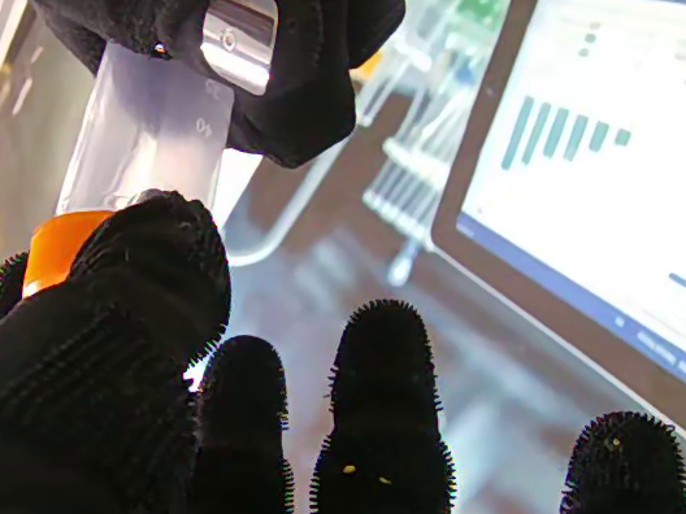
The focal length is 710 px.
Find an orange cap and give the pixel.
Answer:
(59, 245)

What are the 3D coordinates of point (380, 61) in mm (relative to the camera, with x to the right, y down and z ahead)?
(41, -265, 1032)

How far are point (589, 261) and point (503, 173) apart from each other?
0.502ft

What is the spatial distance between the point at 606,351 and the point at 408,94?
43.6 centimetres

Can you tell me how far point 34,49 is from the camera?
2.131 metres

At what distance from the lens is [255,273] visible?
3.481ft

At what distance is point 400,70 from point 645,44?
309mm

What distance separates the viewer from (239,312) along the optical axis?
1057mm

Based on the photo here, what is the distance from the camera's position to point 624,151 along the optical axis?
75.2 centimetres

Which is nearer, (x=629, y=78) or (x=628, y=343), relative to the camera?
(x=628, y=343)

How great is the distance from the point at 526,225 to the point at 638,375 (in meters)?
0.197

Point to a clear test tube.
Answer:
[152, 129]

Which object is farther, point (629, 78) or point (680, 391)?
point (629, 78)

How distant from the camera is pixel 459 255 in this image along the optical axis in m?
0.838

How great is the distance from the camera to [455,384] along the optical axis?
2.555 ft

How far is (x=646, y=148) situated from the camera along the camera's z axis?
0.740m

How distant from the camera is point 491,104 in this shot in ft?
2.901

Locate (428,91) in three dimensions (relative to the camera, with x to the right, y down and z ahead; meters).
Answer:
(0.097, -0.205, 0.956)

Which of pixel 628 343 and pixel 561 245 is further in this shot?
pixel 561 245
